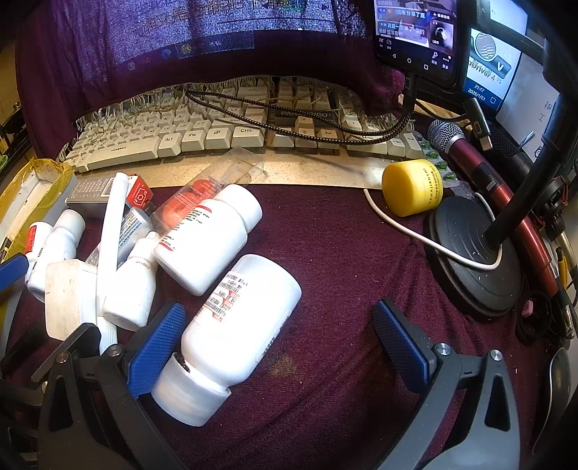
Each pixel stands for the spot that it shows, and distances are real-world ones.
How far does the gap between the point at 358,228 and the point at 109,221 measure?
163mm

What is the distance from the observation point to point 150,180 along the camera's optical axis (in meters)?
0.174

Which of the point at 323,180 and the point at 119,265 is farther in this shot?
the point at 323,180

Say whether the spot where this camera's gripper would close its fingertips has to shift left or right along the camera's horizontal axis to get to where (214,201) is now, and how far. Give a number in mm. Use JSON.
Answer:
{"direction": "left", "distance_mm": 35}

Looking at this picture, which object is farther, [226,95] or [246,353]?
[226,95]

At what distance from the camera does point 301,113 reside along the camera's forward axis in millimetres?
182

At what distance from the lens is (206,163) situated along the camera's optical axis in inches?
7.02

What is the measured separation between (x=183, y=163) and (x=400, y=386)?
0.226 m

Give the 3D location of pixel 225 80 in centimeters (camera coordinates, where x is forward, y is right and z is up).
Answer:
(20.4, -6.0, 18.0)

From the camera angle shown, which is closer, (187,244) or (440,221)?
(187,244)

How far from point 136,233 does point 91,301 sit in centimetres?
5.3

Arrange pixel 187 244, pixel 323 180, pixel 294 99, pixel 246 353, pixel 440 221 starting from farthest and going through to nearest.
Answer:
pixel 294 99
pixel 323 180
pixel 440 221
pixel 187 244
pixel 246 353

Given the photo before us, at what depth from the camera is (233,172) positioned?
0.152m

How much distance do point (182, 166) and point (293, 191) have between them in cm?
10.3

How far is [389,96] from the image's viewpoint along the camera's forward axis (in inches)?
5.51

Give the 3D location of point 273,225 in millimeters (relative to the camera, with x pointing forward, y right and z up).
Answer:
(143, -3, 8)

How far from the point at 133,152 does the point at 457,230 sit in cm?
28.4

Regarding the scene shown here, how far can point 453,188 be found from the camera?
165 mm

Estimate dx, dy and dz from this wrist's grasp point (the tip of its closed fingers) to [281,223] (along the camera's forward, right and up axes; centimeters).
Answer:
(1.5, 0.1, 4.5)

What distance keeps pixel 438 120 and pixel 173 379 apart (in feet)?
1.064

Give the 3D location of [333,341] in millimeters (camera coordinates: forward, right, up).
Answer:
(99, 27, -51)

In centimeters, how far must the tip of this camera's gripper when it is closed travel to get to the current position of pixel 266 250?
3.0

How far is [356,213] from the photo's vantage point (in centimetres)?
15.0

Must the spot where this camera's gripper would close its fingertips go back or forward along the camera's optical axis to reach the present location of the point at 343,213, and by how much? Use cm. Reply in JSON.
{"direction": "forward", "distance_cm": 2.0}

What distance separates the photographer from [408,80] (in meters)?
0.098

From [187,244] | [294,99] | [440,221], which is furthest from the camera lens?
[294,99]

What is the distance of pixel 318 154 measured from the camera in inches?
6.96
